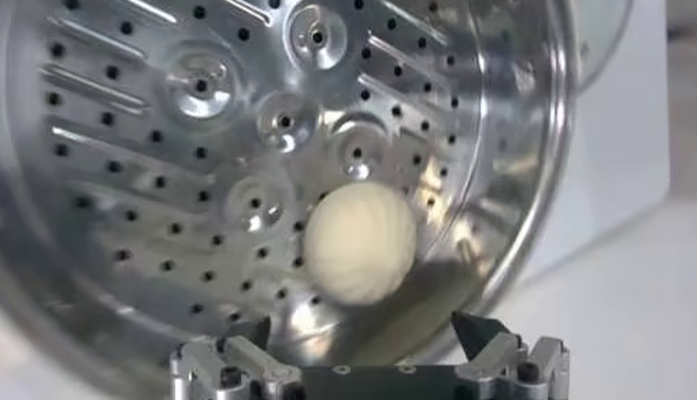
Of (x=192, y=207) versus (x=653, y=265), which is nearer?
(x=192, y=207)

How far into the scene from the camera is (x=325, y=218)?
27.3cm

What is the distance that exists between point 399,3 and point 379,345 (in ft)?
0.693

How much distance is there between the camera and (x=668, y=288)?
20.44 inches

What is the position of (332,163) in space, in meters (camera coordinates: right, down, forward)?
(-0.010, -0.022, 0.284)

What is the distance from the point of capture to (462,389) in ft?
0.480

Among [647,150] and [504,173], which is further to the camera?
[647,150]

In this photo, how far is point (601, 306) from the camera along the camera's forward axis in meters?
0.524

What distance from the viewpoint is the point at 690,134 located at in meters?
0.825

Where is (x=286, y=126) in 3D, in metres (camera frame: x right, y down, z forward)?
(-0.036, -0.043, 0.268)

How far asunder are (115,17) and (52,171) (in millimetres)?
83

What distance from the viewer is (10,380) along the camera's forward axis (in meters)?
0.369

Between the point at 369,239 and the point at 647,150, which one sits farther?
the point at 647,150

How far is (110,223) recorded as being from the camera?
0.244 meters

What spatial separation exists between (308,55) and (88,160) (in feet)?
0.433

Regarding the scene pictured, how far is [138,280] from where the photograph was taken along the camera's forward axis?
25.7 cm

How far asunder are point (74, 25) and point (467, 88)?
0.739 ft

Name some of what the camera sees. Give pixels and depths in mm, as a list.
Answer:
- tray (162,152): 246 mm
- bun (360,241): 267 mm
